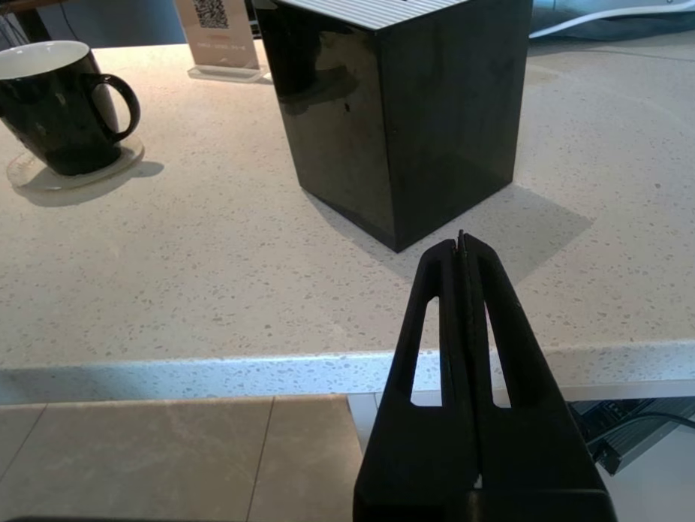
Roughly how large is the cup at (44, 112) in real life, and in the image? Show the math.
Physical size ≈ 9.2 cm
Opposite edges: (18, 139), (94, 63)
Apparent size = √((94 - 18)² + (139 - 63)²) = 107 px
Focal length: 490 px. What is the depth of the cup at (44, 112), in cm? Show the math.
Distance from the camera = focal length · physical size / apparent size = 490 · 9.2 / 107 = 42.1 cm
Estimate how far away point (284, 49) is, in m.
0.315
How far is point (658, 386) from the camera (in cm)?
30.9
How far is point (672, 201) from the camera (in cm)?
37.7
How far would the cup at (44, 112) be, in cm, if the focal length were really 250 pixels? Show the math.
Distance from the camera = focal length · physical size / apparent size = 250 · 9.2 / 107 = 21.5 cm
